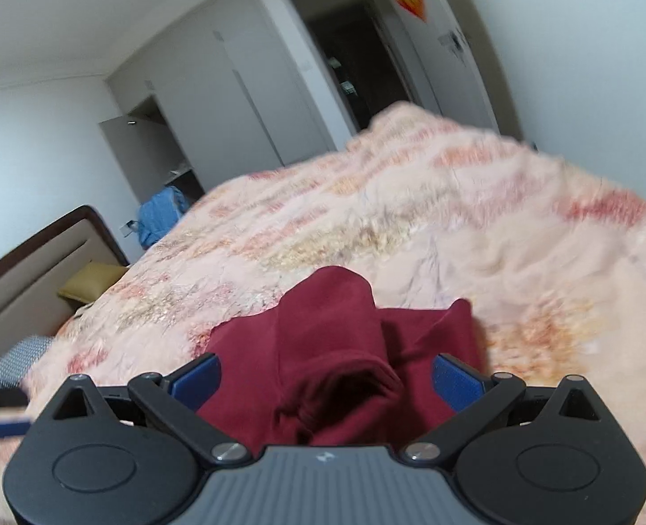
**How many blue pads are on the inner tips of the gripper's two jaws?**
There are two blue pads, one on each jaw.

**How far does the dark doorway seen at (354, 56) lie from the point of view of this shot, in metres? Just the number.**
3.64

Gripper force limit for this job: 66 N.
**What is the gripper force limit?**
The gripper force limit is 66 N.

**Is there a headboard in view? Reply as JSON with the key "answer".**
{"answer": "yes"}

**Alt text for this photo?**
A gripper's view of a crumpled dark red cloth on a floral bed in a bedroom with grey wardrobes.

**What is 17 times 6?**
17 times 6 is 102.

